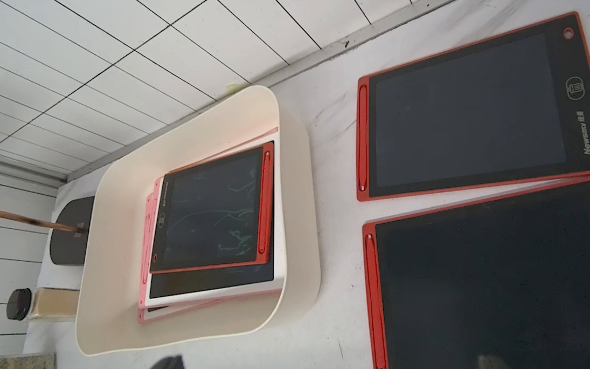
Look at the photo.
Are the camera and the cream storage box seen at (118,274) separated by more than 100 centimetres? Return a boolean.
False
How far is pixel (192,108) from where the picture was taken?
64.8 centimetres
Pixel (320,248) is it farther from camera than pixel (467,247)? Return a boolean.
True
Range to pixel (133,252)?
60.5 centimetres
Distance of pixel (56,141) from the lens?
76.5 centimetres
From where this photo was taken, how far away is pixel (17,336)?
80.2 centimetres
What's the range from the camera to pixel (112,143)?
77.4 centimetres
